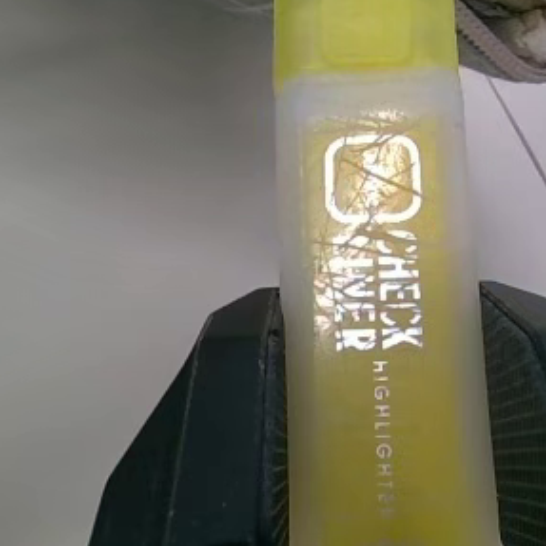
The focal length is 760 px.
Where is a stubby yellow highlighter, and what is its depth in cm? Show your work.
Position in the image: (371, 269)
Edges: (281, 296), (475, 290)
Span in pixels = √((475 − 281)² + (296 − 290)²) = 194 px
True span ≈ 2.2 cm
Distance from the camera = focal length × true span ÷ span in pixels = 760 × 2.2 ÷ 194 = 8.6 cm
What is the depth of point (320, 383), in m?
0.08
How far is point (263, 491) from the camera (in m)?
0.06
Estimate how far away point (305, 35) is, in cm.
9.4
